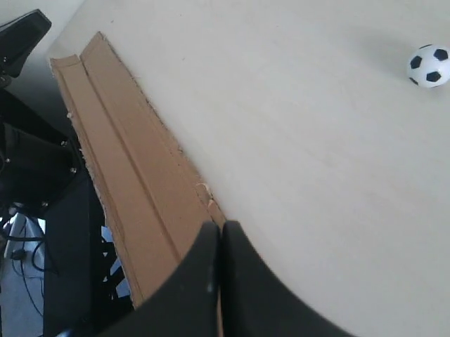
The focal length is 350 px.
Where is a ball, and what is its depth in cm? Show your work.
Pixel: (428, 67)
Edge pixels: (427, 44), (427, 88)
Span in pixels = 88 − 44 = 44 px
Actual span ≈ 3.6 cm
Depth = focal length × actual span / span in pixels = 350 × 3.6 / 44 = 28.6 cm
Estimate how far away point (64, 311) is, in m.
0.452
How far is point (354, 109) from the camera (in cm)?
34.2
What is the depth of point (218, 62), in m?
0.489
